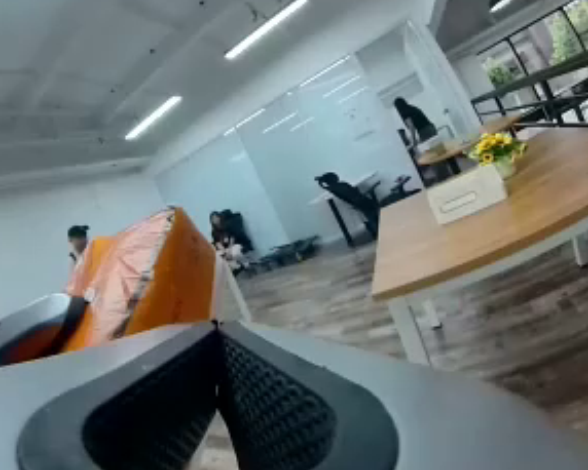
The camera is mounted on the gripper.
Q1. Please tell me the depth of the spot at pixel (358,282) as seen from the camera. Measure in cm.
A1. 295.4

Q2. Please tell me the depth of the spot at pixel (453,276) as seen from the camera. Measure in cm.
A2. 76.6

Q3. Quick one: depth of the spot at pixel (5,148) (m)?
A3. 2.794

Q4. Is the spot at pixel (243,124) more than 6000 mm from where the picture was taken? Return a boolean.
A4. false

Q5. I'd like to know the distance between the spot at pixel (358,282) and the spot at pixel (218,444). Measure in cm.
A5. 188.6

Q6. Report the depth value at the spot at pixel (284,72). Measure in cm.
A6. 417.6

